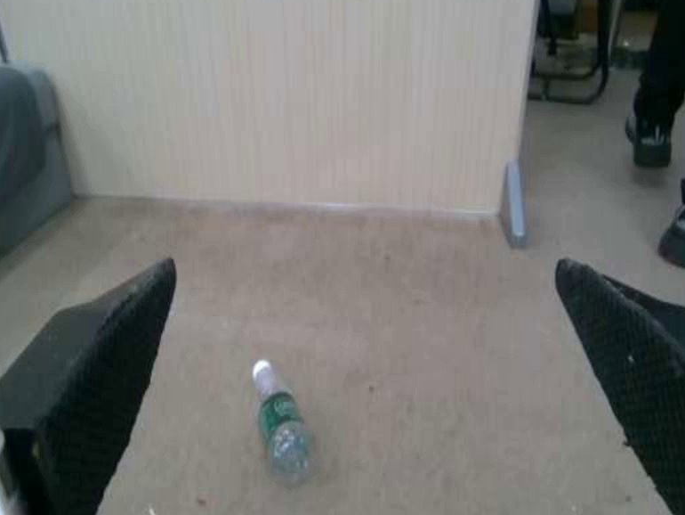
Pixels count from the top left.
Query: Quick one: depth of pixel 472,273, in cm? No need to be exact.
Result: 93 cm
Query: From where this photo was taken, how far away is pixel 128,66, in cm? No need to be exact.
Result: 111 cm
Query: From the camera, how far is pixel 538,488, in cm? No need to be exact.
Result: 56 cm
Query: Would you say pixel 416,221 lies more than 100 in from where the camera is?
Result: no
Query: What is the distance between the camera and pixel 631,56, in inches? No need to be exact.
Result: 101 in
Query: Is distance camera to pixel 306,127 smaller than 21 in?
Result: no
